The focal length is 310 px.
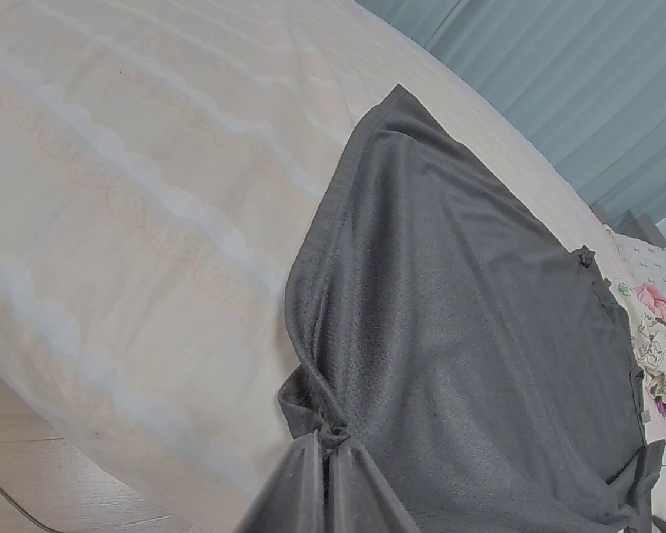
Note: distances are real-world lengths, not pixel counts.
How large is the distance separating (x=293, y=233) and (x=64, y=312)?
11.0 centimetres

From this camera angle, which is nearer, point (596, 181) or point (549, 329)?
point (549, 329)

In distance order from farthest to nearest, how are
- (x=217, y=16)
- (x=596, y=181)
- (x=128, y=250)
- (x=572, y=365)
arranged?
(x=596, y=181) > (x=217, y=16) > (x=572, y=365) > (x=128, y=250)

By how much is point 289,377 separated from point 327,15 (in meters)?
0.742

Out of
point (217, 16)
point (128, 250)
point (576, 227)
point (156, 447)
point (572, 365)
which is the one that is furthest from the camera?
point (576, 227)

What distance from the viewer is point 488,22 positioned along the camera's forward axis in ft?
3.739

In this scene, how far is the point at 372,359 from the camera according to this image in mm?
133

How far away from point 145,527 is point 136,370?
1.482 ft

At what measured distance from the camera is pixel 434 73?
2.442 ft

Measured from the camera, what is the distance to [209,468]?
91 millimetres

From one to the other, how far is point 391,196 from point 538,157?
3.703ft

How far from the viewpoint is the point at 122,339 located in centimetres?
9.6

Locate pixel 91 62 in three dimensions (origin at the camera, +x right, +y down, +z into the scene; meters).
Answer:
(-0.161, -0.141, 0.151)

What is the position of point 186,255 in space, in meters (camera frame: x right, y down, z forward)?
(-0.062, -0.005, 0.122)

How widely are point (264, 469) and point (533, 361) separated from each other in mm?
213

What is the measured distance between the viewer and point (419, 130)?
0.302 meters

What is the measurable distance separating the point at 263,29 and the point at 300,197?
0.287m

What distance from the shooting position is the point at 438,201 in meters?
0.252

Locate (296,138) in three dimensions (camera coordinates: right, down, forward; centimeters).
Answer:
(-2.6, -9.0, 20.8)

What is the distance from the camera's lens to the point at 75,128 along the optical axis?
12.2 centimetres

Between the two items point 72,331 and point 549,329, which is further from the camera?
point 549,329

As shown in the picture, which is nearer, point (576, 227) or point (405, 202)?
point (405, 202)

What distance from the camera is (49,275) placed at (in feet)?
0.302
